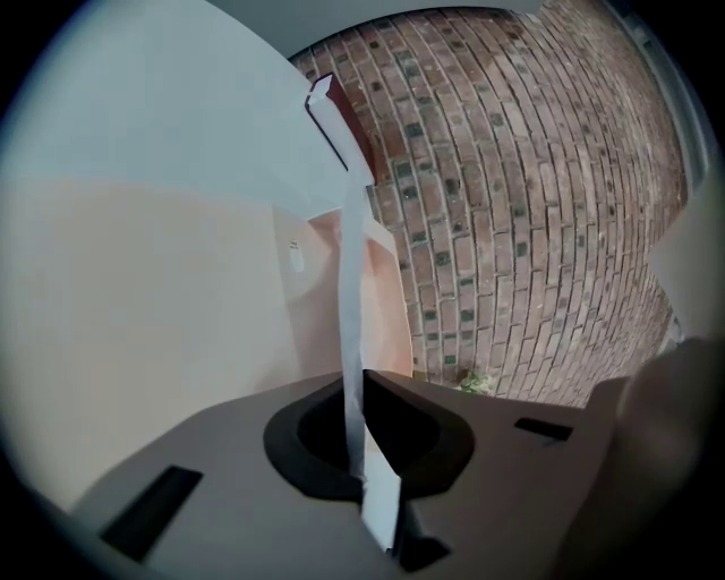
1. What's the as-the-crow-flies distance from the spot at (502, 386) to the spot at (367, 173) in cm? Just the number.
96.2
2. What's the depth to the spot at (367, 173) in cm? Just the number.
34.8
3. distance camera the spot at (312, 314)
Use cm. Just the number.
17.3
